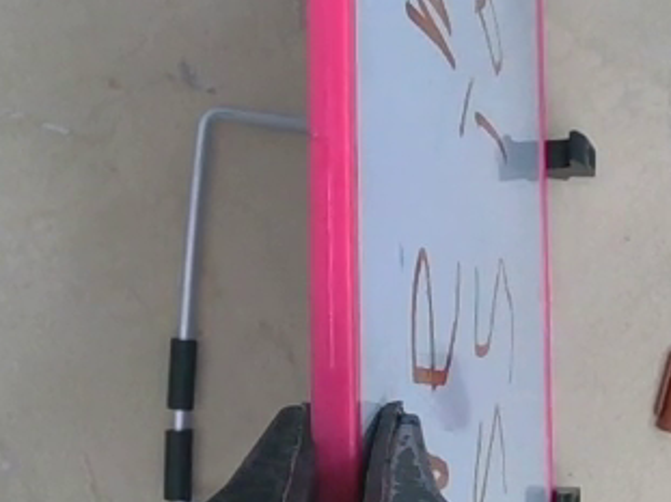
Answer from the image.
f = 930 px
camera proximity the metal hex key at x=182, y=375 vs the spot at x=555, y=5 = The metal hex key at x=182, y=375
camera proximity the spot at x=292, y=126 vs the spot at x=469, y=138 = The spot at x=469, y=138
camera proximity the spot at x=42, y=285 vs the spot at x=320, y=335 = The spot at x=320, y=335
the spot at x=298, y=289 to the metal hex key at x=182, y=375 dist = 6 centimetres
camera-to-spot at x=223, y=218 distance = 36 centimetres
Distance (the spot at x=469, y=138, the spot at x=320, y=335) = 10 centimetres
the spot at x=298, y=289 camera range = 37 centimetres
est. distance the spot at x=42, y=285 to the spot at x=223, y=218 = 7 centimetres
